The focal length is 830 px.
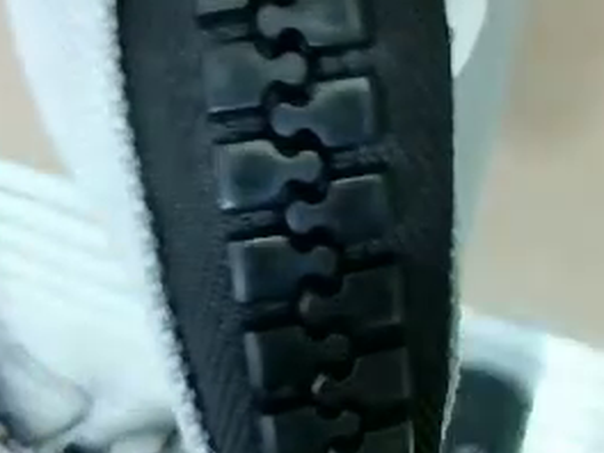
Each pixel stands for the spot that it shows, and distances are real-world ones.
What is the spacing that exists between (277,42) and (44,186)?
20.71 inches

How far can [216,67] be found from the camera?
0.07 meters

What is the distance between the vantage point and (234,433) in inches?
2.90

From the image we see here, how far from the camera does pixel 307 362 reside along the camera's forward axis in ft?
0.23

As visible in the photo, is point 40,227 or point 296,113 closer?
point 296,113

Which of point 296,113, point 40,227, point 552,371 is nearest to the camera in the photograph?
point 296,113

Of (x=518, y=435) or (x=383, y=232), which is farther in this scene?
(x=518, y=435)

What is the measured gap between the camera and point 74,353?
673 mm

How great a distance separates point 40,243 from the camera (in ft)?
1.97

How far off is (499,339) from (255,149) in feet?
1.54

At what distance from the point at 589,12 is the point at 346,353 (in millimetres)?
187

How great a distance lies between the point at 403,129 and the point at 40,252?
0.58 m

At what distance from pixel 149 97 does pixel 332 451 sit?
0.115 ft

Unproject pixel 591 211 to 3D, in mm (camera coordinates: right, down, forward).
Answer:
(96, -5, 266)

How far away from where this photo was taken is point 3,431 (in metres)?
0.76

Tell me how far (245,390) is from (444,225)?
0.073 ft

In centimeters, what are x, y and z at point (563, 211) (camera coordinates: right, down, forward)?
(8.7, -0.5, 26.9)

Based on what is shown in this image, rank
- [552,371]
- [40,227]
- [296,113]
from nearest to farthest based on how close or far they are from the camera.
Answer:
[296,113], [552,371], [40,227]

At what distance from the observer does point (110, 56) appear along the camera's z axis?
0.228 feet

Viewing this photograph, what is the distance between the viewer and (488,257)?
0.957 ft

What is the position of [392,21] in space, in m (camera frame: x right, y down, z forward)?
(0.007, -0.016, 0.065)

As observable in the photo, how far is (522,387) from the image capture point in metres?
0.53
